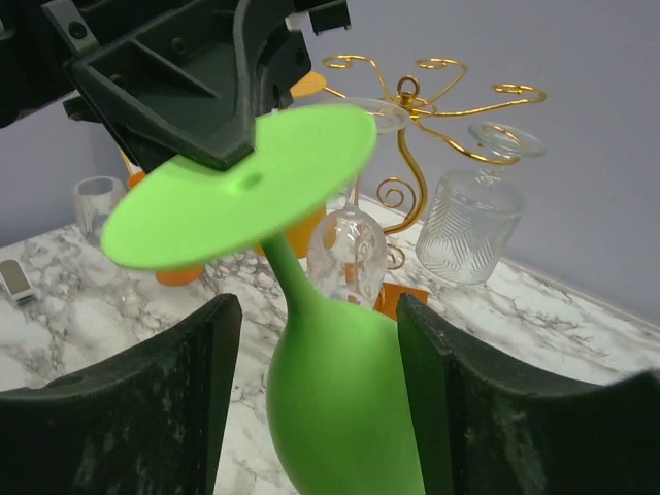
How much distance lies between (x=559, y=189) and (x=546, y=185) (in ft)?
0.068

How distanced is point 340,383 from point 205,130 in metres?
0.089

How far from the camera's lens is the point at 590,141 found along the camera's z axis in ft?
1.890

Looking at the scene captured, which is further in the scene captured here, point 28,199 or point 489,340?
point 28,199

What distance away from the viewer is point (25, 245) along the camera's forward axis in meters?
0.696

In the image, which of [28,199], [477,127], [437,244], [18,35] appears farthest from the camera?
[28,199]

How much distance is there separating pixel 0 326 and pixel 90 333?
0.414ft

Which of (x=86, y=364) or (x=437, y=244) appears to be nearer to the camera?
(x=437, y=244)

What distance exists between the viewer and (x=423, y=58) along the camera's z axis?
68.3cm

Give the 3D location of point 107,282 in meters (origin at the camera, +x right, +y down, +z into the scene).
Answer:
(-0.355, 0.050, 0.631)

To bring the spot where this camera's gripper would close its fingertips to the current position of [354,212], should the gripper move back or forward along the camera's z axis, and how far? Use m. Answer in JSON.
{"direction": "forward", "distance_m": 0.176}

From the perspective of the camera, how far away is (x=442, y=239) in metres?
0.317

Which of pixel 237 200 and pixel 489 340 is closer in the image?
pixel 237 200

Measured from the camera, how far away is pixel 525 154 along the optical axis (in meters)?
0.280

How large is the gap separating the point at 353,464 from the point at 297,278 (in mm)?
62

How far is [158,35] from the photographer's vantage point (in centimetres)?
15.5

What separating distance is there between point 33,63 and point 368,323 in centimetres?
22.8

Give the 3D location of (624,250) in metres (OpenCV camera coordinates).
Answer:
(0.446, -0.001, 0.611)

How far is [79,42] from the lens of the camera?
148mm

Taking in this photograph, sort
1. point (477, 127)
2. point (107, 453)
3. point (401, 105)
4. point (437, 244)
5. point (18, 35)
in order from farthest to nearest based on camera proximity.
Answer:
point (401, 105), point (437, 244), point (477, 127), point (18, 35), point (107, 453)

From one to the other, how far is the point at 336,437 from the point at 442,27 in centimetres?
68.2

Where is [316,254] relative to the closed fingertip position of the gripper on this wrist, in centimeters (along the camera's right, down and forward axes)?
(-0.8, -1.6, 18.6)

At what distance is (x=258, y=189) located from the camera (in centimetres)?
9.6

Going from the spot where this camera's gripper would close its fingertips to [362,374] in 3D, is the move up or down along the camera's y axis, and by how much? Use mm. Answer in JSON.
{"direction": "down", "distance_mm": 21}

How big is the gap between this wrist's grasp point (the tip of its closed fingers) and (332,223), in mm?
182

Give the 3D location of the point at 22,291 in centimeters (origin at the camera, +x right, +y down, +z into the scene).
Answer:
(-44.2, 5.8, 56.7)

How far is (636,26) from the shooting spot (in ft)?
1.606
